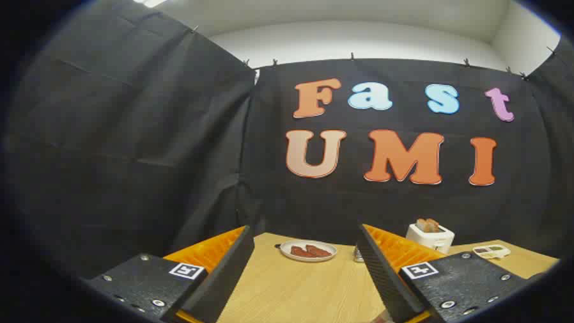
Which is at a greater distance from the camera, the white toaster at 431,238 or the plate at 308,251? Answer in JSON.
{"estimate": "plate"}
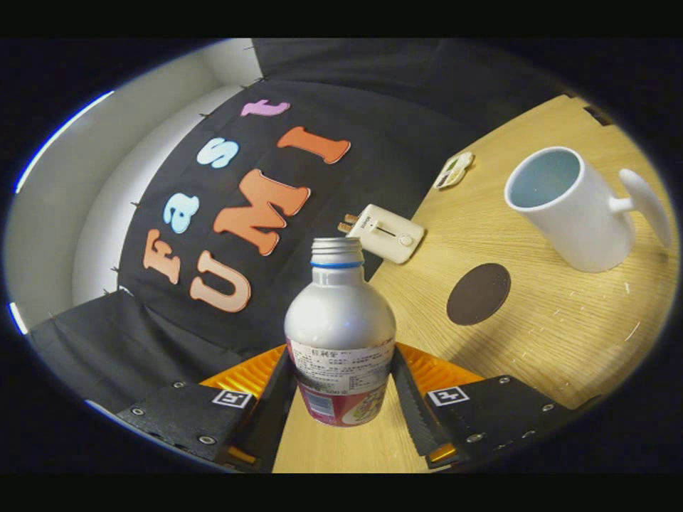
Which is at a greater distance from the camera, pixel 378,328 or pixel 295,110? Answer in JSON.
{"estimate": "pixel 295,110"}
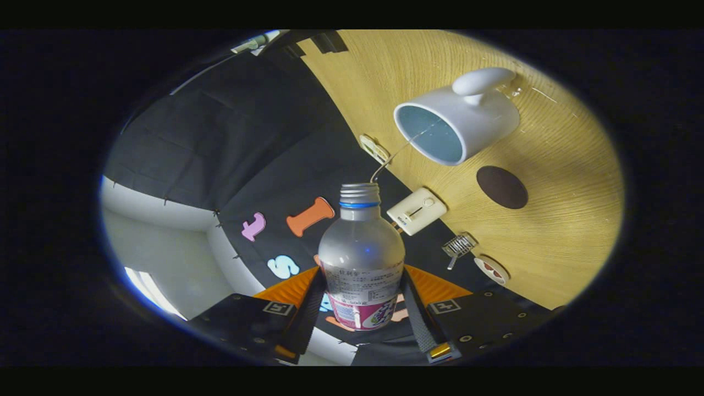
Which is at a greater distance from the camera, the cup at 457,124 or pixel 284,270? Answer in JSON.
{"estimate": "pixel 284,270"}
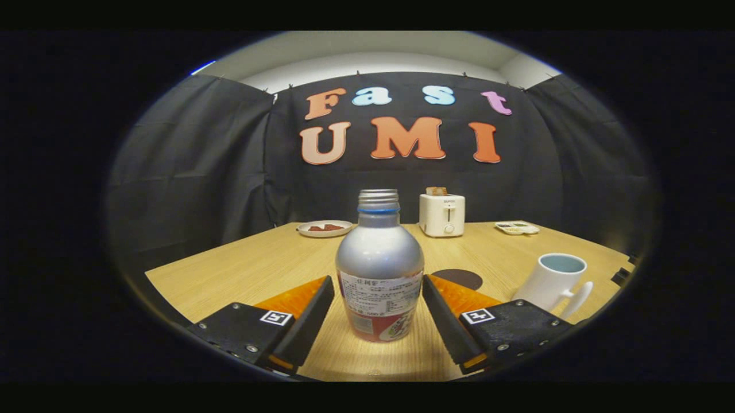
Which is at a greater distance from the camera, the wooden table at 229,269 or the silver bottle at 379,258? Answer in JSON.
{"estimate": "wooden table"}
